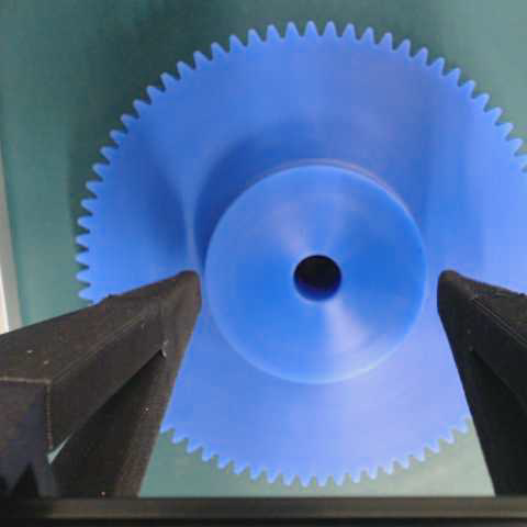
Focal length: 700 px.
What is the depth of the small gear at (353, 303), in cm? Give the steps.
Actual size ~ 11.4 cm
Endpoints: (200, 53), (438, 443)
Apparent size = sqrt((438 - 200)**2 + (443 - 53)**2) = 457 px
Depth = focal length * actual size / apparent size = 700 * 11.4 / 457 = 17.5 cm
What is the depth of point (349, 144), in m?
0.157
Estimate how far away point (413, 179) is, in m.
0.159
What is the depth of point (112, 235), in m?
0.161
